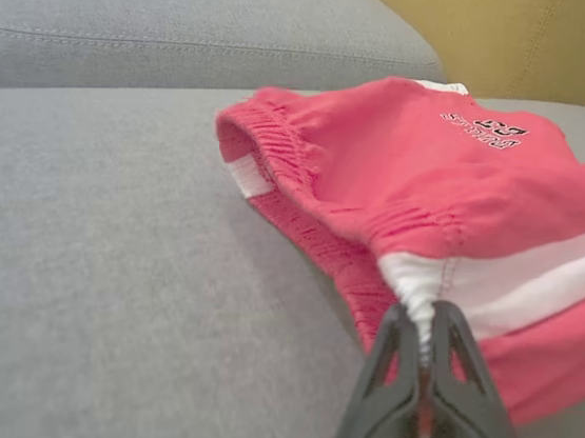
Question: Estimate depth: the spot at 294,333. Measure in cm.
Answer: 18.7

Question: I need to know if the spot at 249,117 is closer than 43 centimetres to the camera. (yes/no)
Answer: yes

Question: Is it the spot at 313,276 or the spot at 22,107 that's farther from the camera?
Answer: spot at 22,107

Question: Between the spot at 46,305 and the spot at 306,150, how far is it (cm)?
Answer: 10.1

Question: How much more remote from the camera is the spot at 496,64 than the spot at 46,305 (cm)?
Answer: 49.5

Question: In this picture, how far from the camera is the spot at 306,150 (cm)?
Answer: 20.1

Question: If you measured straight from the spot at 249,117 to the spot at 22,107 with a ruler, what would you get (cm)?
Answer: 14.3

